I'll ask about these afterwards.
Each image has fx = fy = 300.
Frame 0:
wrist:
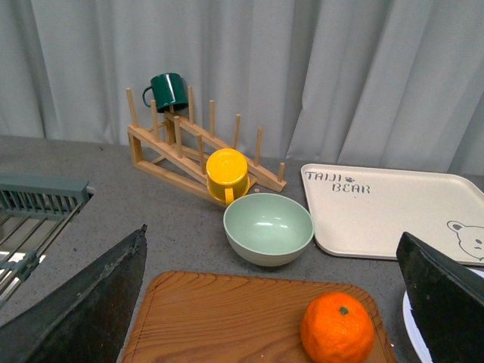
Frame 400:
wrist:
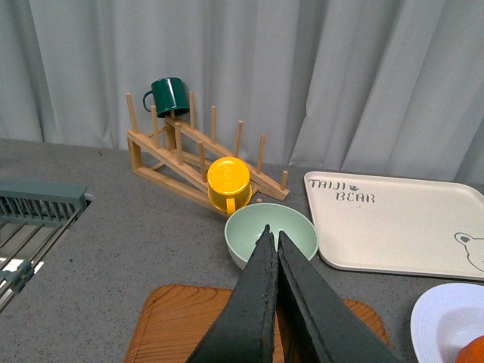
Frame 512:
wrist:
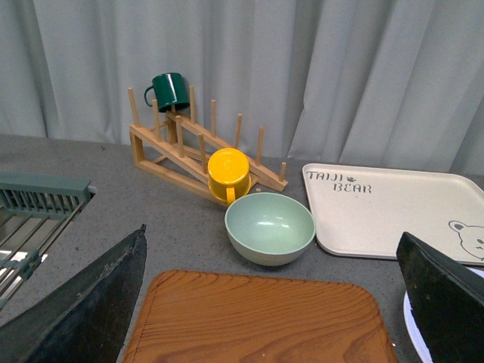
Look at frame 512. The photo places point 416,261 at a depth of 89mm.
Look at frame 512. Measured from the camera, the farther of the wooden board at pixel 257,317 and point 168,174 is point 168,174.
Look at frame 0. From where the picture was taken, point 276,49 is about 594mm away.
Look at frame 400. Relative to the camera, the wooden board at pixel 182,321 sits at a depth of 365mm.
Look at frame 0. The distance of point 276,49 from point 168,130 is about 286mm.
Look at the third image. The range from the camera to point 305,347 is 347mm.
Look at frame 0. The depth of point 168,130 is 674mm.
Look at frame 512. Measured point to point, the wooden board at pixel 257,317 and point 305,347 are 66mm apart.
